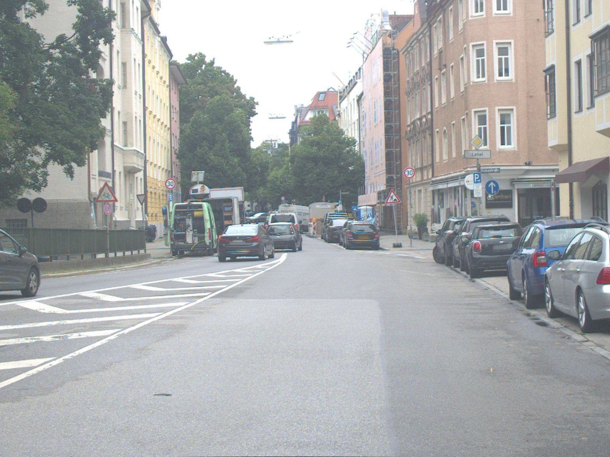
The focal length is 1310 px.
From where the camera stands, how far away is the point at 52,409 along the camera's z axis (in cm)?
1047

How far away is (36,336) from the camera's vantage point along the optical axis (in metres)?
16.9

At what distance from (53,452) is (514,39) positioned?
59.7 meters

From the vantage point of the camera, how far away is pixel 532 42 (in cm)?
6593

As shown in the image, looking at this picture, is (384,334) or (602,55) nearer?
(384,334)

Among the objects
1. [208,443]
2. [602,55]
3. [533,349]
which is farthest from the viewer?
[602,55]

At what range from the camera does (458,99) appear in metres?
80.0

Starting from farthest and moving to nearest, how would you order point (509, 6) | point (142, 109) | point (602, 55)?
point (142, 109) → point (509, 6) → point (602, 55)

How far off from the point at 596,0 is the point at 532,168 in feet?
66.5

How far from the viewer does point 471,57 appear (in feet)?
240

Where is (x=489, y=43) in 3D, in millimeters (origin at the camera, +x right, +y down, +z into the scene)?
(9372, -9313, 66470)

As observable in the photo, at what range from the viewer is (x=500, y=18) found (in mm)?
65893

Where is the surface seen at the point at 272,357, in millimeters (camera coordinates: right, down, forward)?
(-359, 1431, 14564)

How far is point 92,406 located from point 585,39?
4019cm

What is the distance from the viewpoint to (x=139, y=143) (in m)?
78.5

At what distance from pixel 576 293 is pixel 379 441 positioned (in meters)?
10.0

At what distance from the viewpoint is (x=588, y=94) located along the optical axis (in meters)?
47.9

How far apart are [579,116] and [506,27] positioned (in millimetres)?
18122

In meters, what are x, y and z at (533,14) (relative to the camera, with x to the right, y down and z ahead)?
(11.55, -10.76, 66.12)

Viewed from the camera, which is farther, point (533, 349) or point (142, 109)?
point (142, 109)

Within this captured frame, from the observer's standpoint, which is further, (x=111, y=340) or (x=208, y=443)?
(x=111, y=340)

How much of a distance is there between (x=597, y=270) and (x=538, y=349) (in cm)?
216

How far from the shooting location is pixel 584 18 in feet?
157
